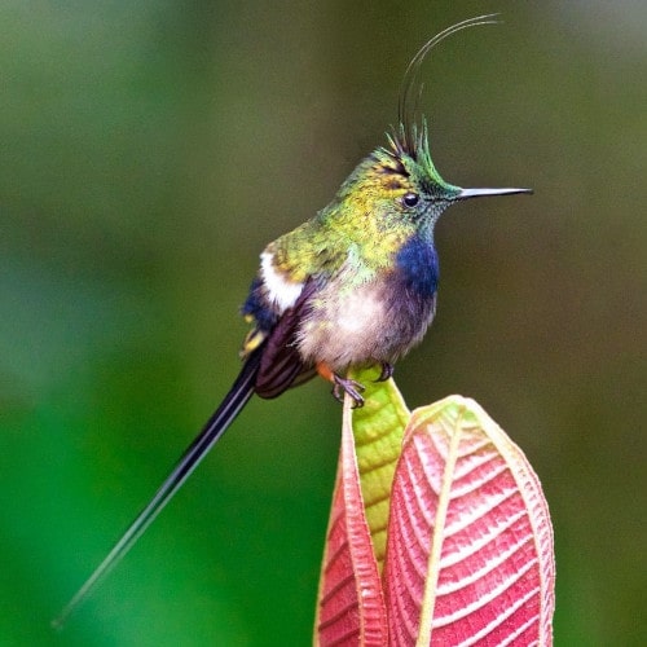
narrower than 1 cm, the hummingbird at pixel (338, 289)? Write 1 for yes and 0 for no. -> 0
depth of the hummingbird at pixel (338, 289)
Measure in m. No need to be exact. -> The hummingbird at pixel (338, 289) sits about 0.24 m away.
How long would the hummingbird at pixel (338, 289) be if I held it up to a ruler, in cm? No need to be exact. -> Approximately 11 cm.
